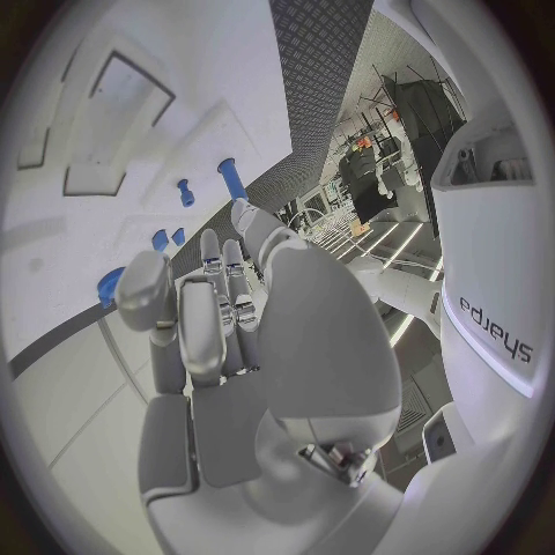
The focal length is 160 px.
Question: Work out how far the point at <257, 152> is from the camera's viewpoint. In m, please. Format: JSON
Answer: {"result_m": 0.170}

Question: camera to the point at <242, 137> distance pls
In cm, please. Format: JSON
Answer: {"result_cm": 13.0}

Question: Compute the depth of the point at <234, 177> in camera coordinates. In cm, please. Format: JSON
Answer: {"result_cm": 14.7}

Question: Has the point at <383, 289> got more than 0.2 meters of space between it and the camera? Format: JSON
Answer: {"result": true}

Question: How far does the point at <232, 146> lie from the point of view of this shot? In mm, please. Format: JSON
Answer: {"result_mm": 134}

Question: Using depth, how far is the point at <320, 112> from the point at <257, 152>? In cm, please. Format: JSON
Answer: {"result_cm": 9.8}

